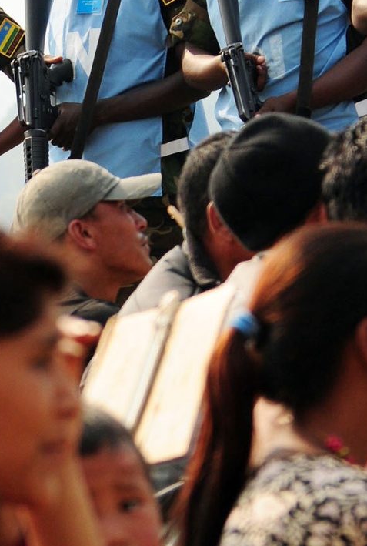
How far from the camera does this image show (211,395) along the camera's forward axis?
4.91 m

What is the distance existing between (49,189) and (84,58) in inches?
182

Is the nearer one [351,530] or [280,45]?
[351,530]

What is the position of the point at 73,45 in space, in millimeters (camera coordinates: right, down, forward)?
(-490, -1014, 13942)

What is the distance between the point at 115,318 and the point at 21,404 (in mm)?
2193

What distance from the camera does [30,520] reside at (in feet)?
11.4

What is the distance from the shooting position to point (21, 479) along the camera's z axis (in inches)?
131

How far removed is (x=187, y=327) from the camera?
16.1 ft

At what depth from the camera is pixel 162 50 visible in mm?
13713

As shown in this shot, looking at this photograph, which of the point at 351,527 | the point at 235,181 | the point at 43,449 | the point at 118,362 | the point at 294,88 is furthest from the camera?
the point at 294,88

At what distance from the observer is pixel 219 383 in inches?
193

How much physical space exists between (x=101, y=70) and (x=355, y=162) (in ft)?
21.2

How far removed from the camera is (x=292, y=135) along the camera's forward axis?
7698mm

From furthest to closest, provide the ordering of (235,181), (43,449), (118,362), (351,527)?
(235,181), (118,362), (351,527), (43,449)

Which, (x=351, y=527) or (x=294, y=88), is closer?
(x=351, y=527)

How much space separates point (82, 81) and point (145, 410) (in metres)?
9.20

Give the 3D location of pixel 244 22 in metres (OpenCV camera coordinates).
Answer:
(0.25, -1.03, 12.95)

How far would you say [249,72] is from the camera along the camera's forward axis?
40.5 feet

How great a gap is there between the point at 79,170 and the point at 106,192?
0.11 meters

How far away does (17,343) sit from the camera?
3.32 metres

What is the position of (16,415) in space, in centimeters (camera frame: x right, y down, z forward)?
(-18, 15, 331)

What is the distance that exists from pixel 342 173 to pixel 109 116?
21.1 feet
